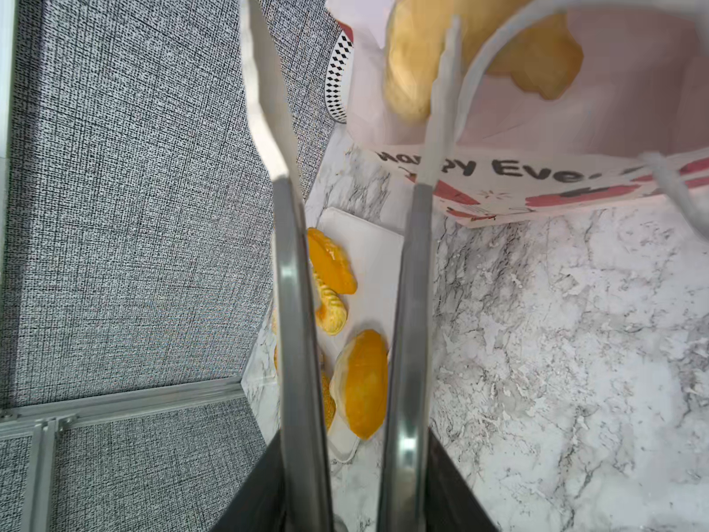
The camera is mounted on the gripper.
How far is pixel (x=130, y=26) from where the picture was taken in centimeters?
Maybe 44.1 cm.
How far is pixel (x=660, y=472) from where the picture was taken in centimeters?
Maybe 25.9 cm.
How far is pixel (x=246, y=359) from where the picture was taken in centimeters?
Maybe 77.8 cm.
How far is pixel (x=223, y=470) from where the picture was taken in centimeters?
Maybe 66.8 cm.
How far is pixel (x=613, y=310) from where the picture was taken in centimeters?
Maybe 29.1 cm.
How far is pixel (x=224, y=28) from where the picture was taken in centimeters?
Maybe 51.5 cm.
